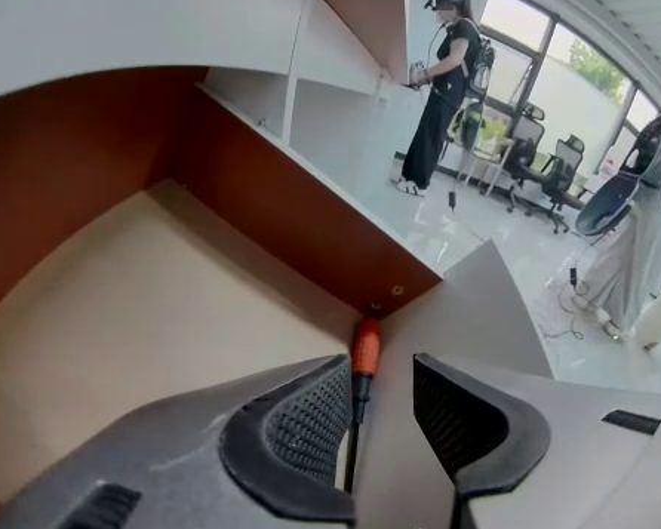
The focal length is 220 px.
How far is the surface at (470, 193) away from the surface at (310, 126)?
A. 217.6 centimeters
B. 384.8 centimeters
A. 217.6 centimeters

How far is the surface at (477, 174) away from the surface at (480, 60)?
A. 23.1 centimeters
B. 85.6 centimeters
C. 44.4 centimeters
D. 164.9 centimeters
D. 164.9 centimeters

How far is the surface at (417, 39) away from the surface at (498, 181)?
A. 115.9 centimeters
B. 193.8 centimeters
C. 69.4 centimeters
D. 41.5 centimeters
B. 193.8 centimeters

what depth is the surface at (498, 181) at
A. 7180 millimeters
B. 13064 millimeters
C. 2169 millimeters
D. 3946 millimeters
C. 2169 millimeters

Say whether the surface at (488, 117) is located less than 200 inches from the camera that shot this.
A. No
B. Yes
B. Yes

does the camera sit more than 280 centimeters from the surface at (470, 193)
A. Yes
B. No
B. No

